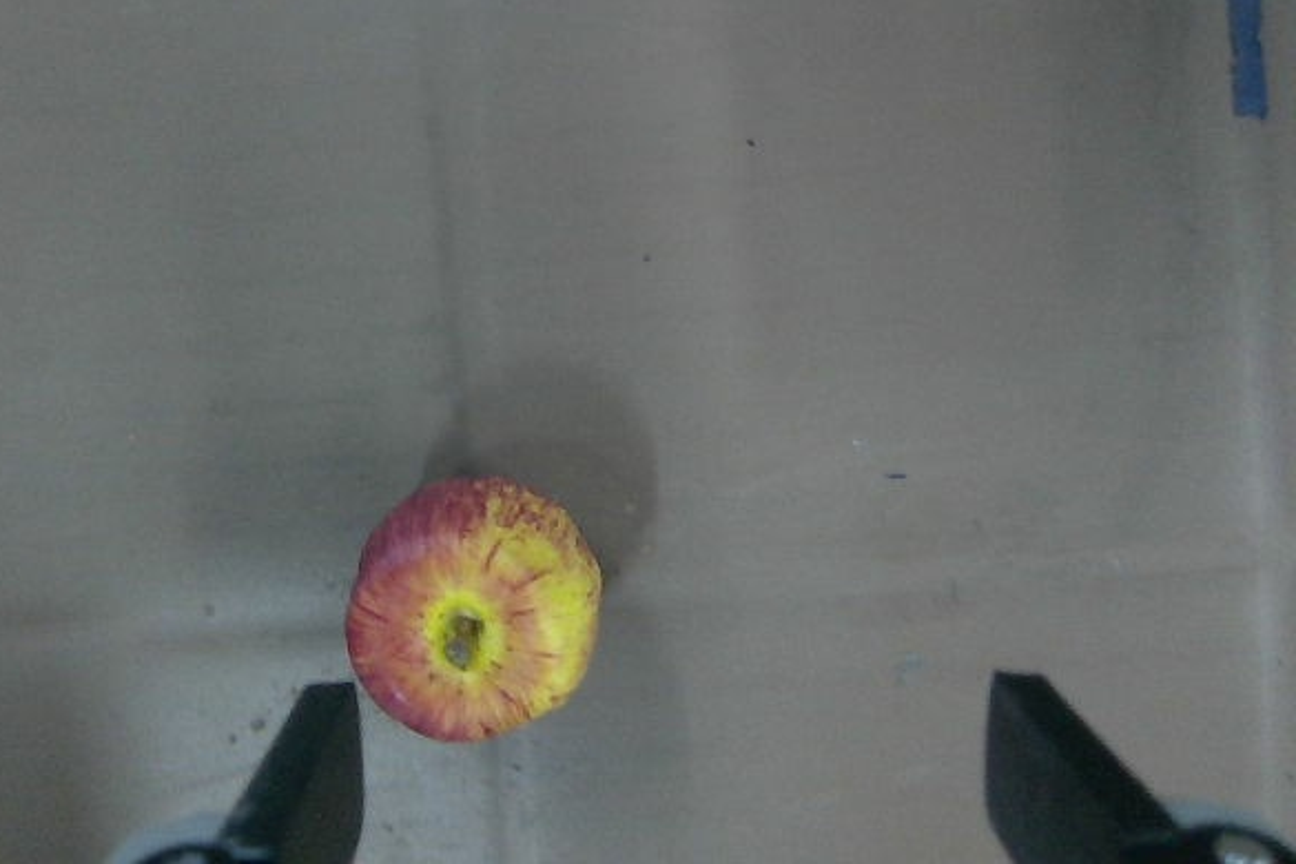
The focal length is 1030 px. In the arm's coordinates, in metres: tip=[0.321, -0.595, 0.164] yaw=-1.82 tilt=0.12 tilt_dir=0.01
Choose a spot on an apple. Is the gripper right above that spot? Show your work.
Apple: pixel (477, 597)
Where the gripper would land: (652, 527)
Error right in the picture ~ -0.046 m
Error up in the picture ~ -0.006 m
Picture right, in the arm's axes = (cos(yaw), sin(yaw)) = (cos(-1.82), sin(-1.82)) = (-0.247, -0.969)
Picture up, in the arm's axes = (-sin(yaw), cos(yaw)) = (0.969, -0.247)
Move = error right * picture right + error up * picture up = -0.046 * (-0.247, -0.969) + (-0.006) * (0.969, -0.247) = (0.006, 0.046) m
Target = tip + move = (0.321, -0.595) + (0.006, 0.046) = (0.327, -0.549) m
Distance to move = sqrt(0.006**2 + 0.046**2) = 0.046 m
Lined up (within 0.02 m)? 0.046 >= 0.02, so no
